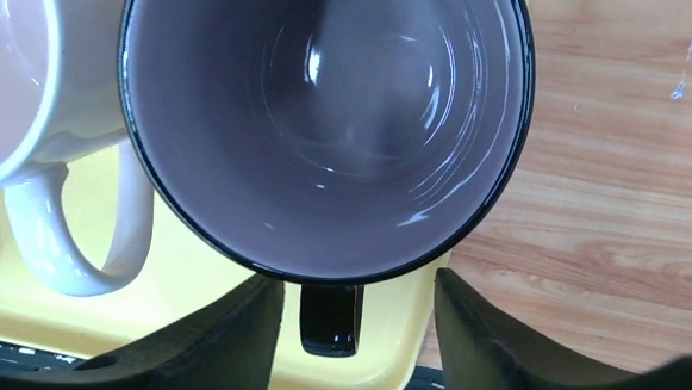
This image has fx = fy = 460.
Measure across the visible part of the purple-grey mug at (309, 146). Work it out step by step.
Physical size ≈ 8.3 cm
Edges: (135, 146), (521, 146)
Apparent size = 521 - 135 = 386 px
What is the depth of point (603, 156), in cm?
18.7
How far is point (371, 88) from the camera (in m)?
0.170
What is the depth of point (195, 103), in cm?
11.3
